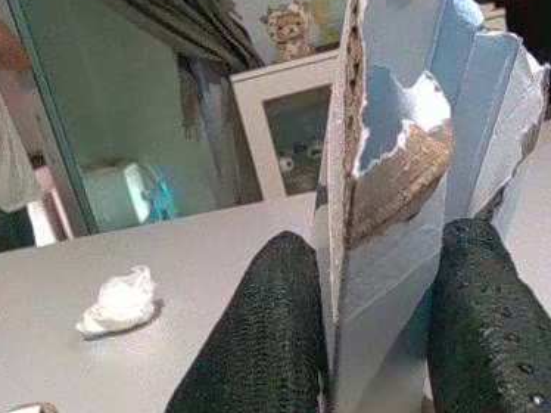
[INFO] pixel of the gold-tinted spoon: Not in this picture
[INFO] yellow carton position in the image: Not found
[INFO] range to the torn carton near (411, 154) (millimeters): 65
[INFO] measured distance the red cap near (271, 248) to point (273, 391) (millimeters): No red cap visible
